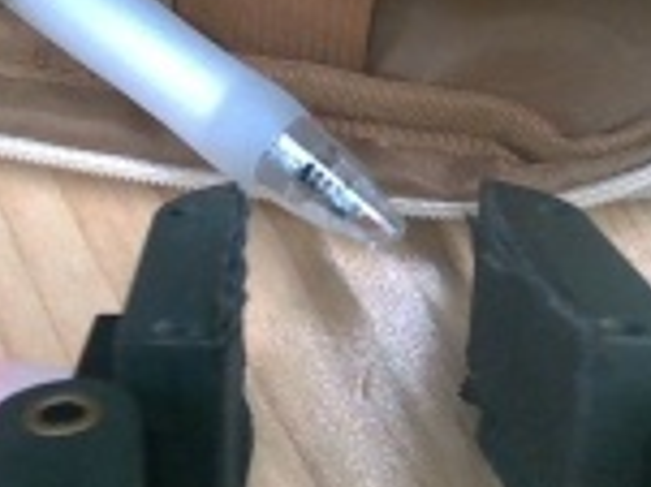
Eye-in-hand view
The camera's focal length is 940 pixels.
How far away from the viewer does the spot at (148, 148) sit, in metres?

0.12 metres

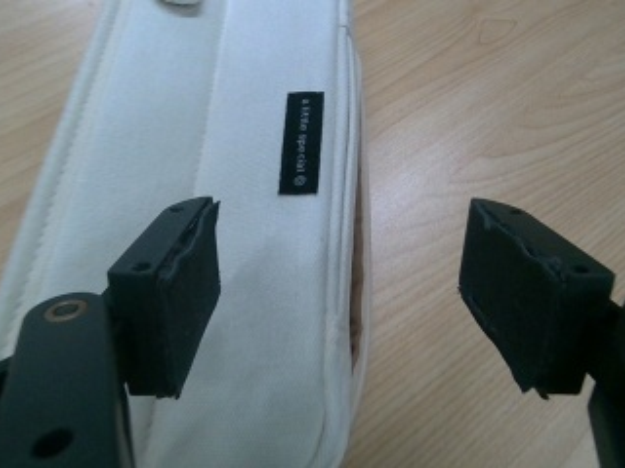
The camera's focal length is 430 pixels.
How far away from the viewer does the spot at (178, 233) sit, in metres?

0.08 metres

